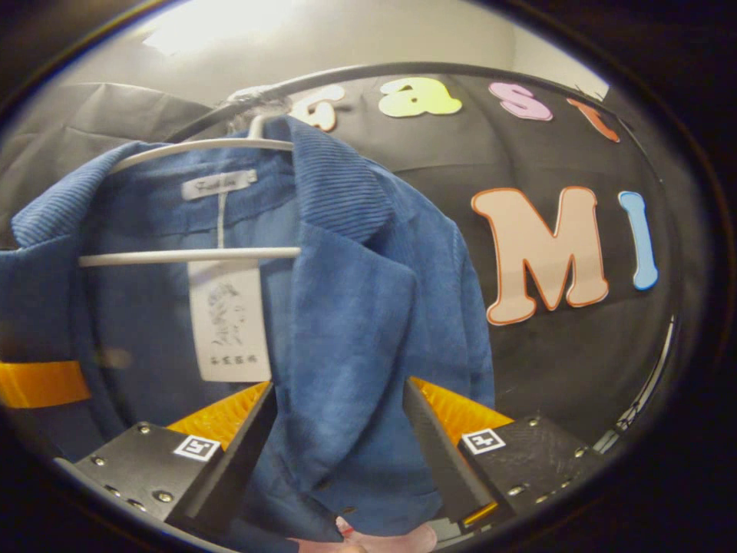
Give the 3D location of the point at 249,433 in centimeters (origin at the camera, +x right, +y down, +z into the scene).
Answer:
(-4.7, 7.5, 7.3)

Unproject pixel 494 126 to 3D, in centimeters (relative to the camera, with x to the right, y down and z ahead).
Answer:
(35.2, -44.4, 46.5)

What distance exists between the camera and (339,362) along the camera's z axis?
0.404 feet

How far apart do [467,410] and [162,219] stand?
22.5 cm

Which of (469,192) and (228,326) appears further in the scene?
(469,192)

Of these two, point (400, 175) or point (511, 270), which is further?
point (400, 175)

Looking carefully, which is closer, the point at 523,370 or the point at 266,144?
the point at 266,144

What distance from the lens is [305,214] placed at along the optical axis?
0.12 m

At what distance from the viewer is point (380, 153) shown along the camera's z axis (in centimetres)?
53.9

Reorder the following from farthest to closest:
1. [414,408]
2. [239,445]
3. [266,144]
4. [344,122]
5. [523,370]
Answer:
1. [344,122]
2. [523,370]
3. [266,144]
4. [414,408]
5. [239,445]

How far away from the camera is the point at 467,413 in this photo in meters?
0.09

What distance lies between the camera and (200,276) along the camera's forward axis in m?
0.12

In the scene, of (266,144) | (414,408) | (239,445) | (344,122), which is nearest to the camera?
(239,445)

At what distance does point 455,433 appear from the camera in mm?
74

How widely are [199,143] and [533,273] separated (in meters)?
0.57

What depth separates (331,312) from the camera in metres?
0.13

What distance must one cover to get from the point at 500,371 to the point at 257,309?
1.741ft

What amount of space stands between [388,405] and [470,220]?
1.504 ft

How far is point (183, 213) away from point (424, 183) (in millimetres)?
494

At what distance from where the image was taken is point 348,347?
0.409 feet

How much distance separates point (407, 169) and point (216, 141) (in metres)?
0.48

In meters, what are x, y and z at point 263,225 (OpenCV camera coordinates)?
(-0.065, -0.037, 0.141)

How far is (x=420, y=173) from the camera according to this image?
0.51 meters
